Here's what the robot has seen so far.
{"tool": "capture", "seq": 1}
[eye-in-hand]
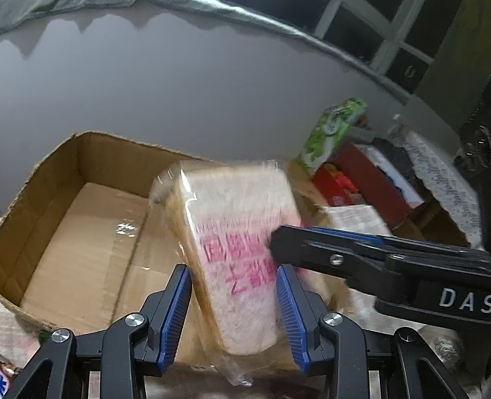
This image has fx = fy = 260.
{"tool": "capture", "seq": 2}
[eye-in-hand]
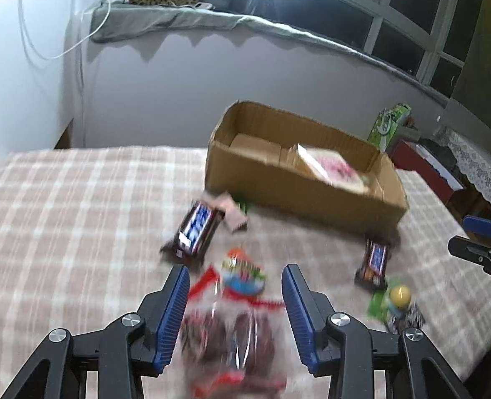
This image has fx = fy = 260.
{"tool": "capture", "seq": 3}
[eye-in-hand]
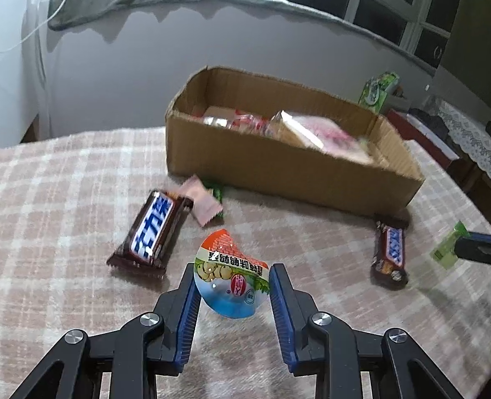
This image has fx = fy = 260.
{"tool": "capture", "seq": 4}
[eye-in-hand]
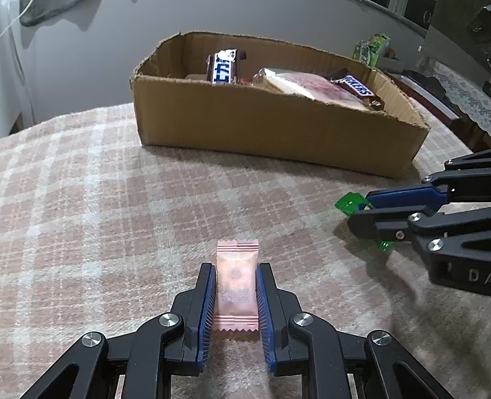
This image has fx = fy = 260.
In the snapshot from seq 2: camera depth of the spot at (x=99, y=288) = 18.2 cm
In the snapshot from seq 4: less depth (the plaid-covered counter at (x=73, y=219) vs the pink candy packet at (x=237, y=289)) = The pink candy packet
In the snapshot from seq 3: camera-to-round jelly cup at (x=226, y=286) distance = 10.4 cm
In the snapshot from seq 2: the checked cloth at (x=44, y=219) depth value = 21.4 cm
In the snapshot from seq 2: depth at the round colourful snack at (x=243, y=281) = 20.8 cm
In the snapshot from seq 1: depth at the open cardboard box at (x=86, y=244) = 18.9 cm
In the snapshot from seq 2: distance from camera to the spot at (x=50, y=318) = 14.5 cm
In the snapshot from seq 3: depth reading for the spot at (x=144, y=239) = 15.9 cm
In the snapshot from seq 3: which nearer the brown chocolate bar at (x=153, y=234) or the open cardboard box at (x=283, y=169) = The brown chocolate bar
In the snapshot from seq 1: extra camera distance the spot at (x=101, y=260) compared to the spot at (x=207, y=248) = 7.1 cm
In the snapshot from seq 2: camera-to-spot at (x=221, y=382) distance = 13.0 cm
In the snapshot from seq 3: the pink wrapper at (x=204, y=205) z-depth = 20.5 cm
